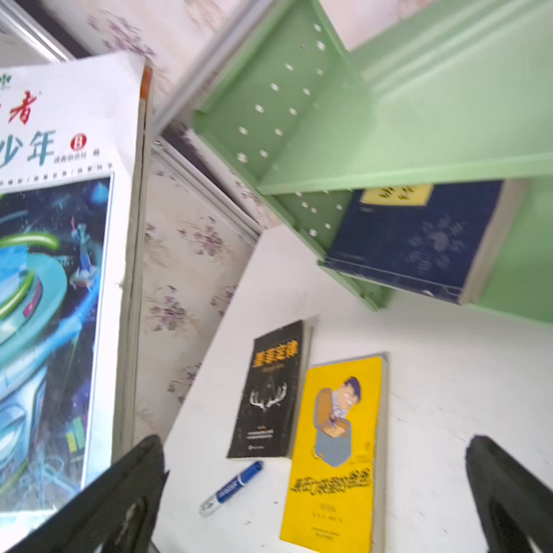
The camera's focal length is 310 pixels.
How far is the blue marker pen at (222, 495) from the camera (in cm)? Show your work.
Actual size ≈ 13.3 cm
Edges: (200, 514), (262, 462)
Apparent size = √((262 - 200)² + (514 - 462)²) = 81 px
Depth = focal length × actual size / apparent size = 310 × 13.3 / 81 = 50.9 cm
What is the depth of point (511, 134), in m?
0.135
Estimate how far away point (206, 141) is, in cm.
29.6
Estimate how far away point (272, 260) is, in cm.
82.0
